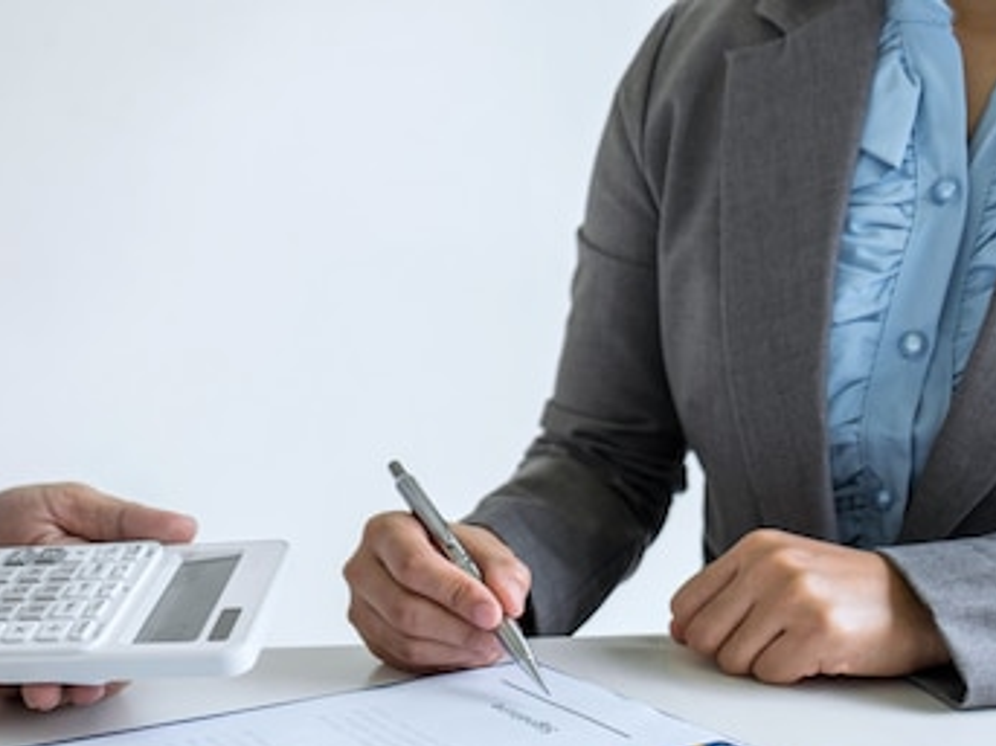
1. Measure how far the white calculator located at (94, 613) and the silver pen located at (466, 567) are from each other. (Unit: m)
0.155 meters
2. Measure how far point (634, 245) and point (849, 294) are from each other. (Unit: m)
0.132 meters
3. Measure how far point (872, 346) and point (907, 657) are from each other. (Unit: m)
0.197 meters
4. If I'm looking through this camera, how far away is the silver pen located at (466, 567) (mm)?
781 millimeters
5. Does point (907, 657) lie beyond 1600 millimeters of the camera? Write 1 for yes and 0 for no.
0
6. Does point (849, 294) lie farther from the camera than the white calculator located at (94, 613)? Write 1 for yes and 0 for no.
1
